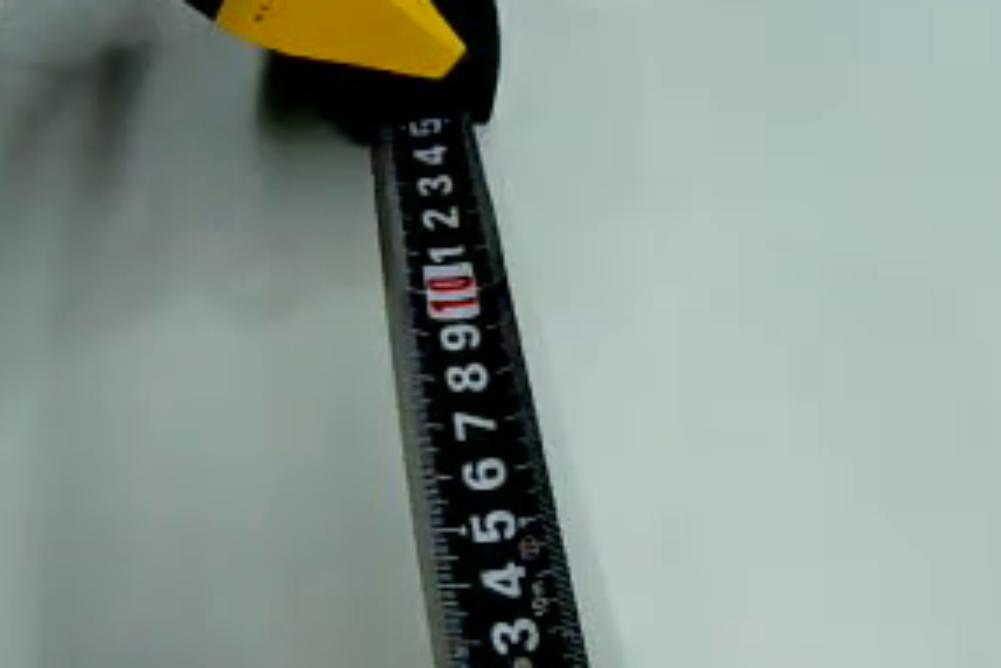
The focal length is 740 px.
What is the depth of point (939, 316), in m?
0.152
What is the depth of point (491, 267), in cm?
14.6
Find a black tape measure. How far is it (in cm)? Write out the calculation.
Position in the image: (491, 550)
Edge pixels: (416, 484), (543, 458)
Apparent size = sqrt((543 - 416)**2 + (484 - 458)**2) = 130 px
Physical size ~ 2.2 cm
Distance from the camera = focal length * physical size / apparent size = 740 * 2.2 / 130 = 12.5 cm
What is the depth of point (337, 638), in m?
0.131
